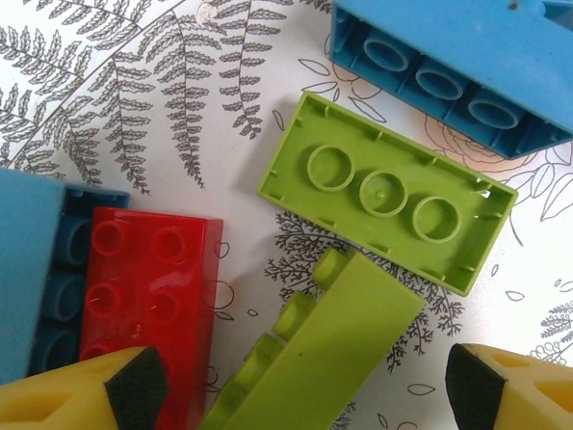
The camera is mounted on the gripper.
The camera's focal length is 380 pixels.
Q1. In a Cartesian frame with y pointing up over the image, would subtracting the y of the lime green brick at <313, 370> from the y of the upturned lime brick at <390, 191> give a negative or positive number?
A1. positive

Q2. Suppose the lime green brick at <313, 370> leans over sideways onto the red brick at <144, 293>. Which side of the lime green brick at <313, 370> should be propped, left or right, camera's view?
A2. left

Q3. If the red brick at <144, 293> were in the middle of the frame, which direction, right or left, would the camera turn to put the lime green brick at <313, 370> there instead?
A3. right

